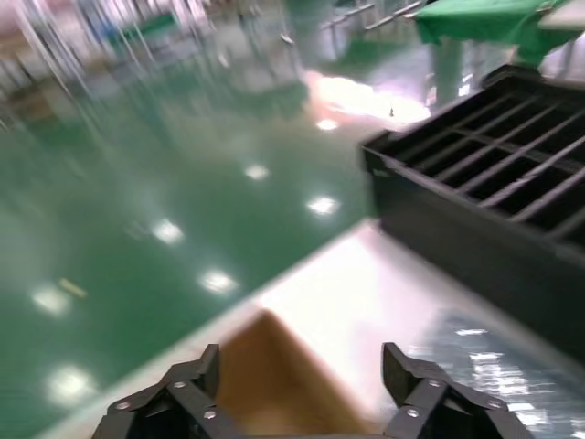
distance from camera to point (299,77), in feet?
12.8 ft.

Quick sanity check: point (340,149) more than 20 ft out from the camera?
No.

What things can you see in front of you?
I can see a slotted bin, an open box, some shiny plastic, a pale table, a glossy floor and my two gripper fingers.

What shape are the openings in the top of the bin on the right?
Long, narrow slots

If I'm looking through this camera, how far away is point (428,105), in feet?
8.9 ft.

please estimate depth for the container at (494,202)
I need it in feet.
1.4 ft.

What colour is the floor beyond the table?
The floor is green.

